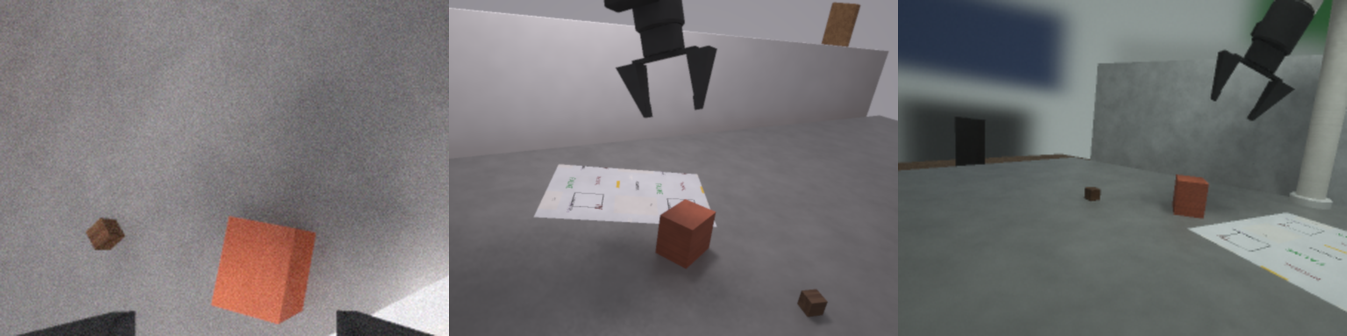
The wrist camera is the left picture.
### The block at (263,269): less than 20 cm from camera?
no

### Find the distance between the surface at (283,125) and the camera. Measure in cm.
The depth is 35.1 cm.

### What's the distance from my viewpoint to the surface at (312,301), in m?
It's roughly 0.305 m from the lens.

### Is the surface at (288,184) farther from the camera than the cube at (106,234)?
no

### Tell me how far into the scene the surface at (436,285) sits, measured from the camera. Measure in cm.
About 26.4 cm from the camera.

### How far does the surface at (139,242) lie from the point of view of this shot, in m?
The surface at (139,242) sits about 0.397 m away.

